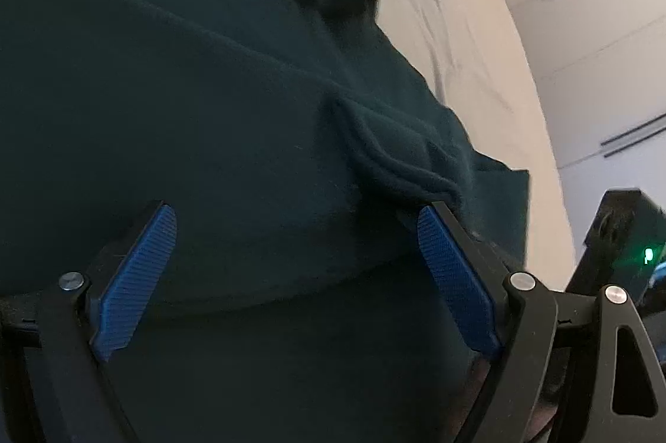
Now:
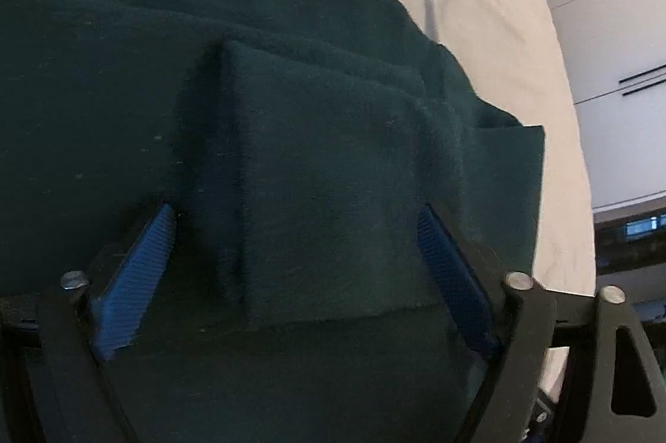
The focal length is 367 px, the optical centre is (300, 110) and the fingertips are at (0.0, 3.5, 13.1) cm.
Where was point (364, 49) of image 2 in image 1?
[401, 106]
